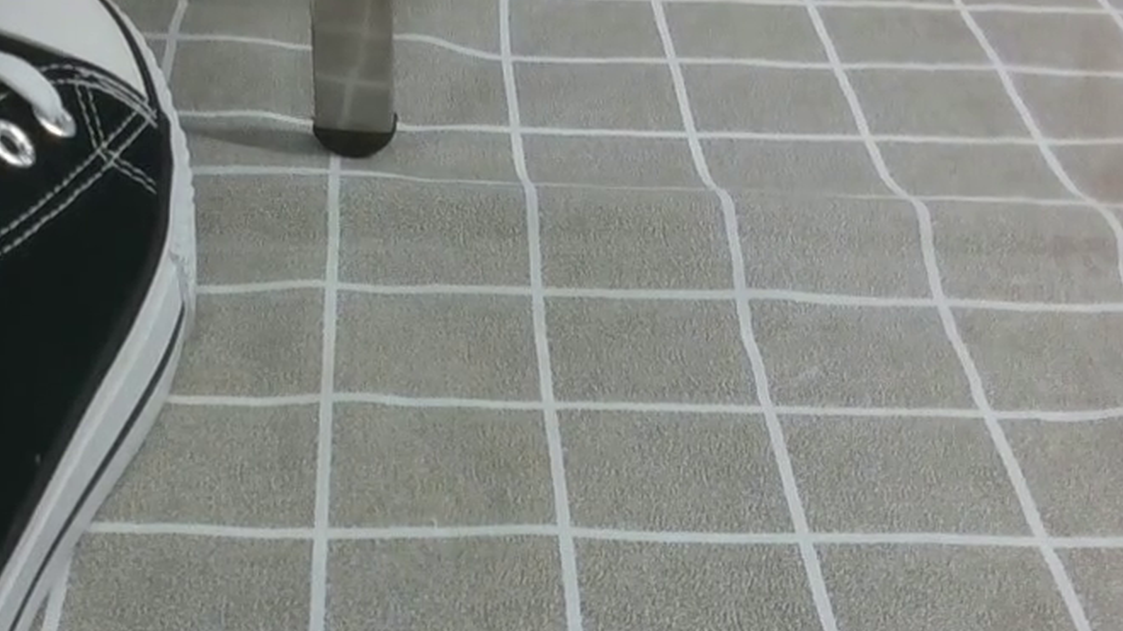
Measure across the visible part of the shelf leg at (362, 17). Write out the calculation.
Physical size ≈ 2.2 cm
Edges: (311, 18), (394, 17)
Size in the image = √((394 - 311)² + (18 - 17)²) = 83 px
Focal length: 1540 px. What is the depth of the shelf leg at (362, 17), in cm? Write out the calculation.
Depth = focal length · physical size / size in the image = 1540 · 2.2 / 83 = 40.8 cm
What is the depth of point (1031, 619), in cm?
30.3
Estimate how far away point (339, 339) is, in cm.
36.6
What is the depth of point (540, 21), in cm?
48.9
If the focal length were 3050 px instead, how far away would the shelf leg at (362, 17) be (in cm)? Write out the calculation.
Depth = focal length · physical size / size in the image = 3050 · 2.2 / 83 = 80.8 cm
